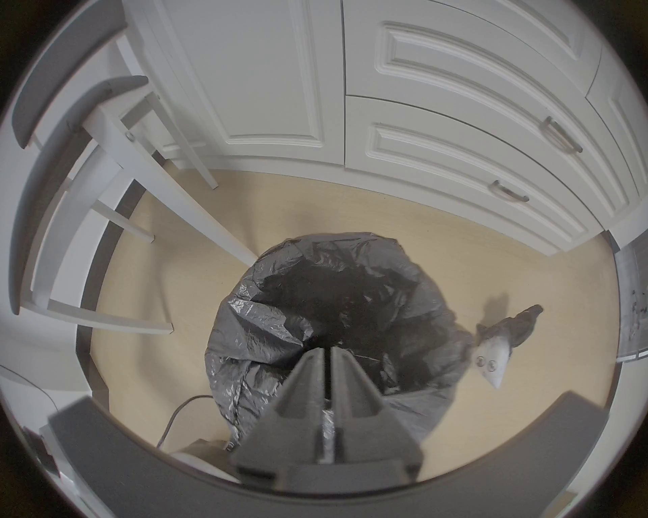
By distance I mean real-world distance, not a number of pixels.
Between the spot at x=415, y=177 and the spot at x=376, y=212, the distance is 13 cm.
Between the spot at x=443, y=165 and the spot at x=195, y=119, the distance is 65 cm.
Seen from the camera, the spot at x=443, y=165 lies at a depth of 30 cm.
